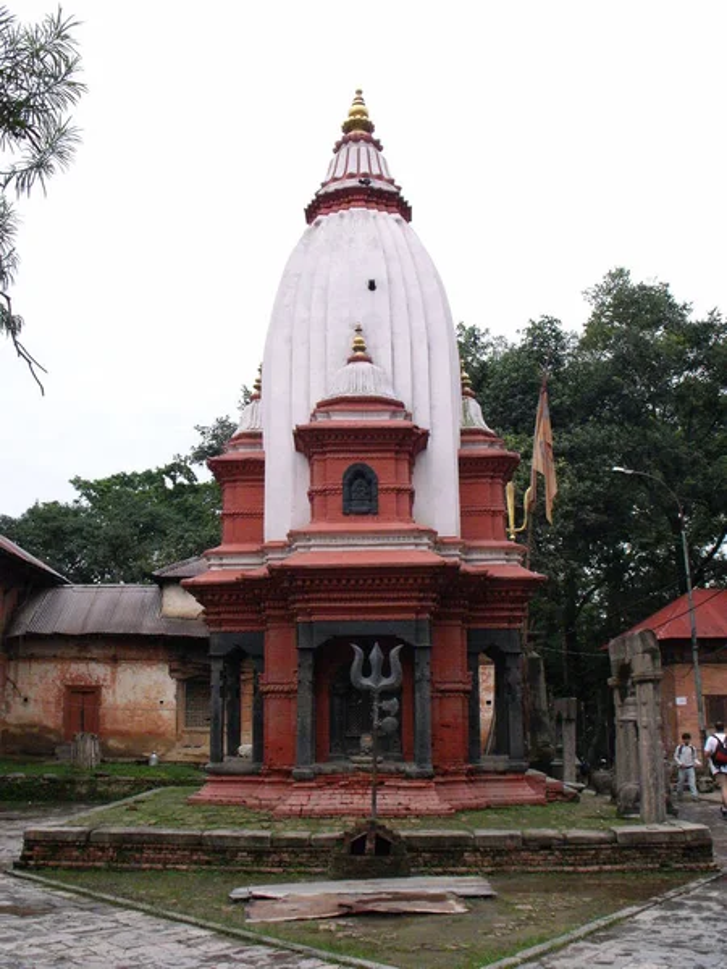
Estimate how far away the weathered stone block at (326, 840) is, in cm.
1252.3
